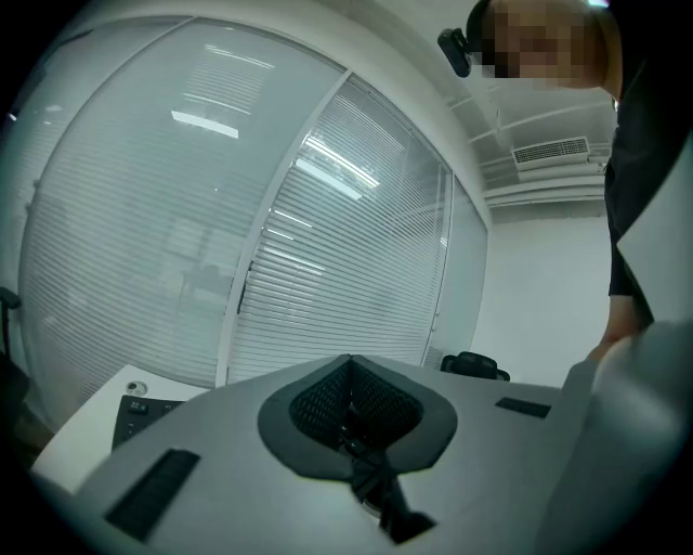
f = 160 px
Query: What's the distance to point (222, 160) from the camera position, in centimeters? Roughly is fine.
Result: ~36 cm.
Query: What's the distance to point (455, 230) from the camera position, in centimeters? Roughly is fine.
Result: ~106 cm.
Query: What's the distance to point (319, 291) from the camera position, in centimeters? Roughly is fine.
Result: ~57 cm.
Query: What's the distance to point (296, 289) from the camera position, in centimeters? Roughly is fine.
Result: ~53 cm.
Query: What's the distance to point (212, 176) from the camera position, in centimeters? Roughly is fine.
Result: ~36 cm.
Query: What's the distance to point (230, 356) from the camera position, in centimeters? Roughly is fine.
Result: ~41 cm.
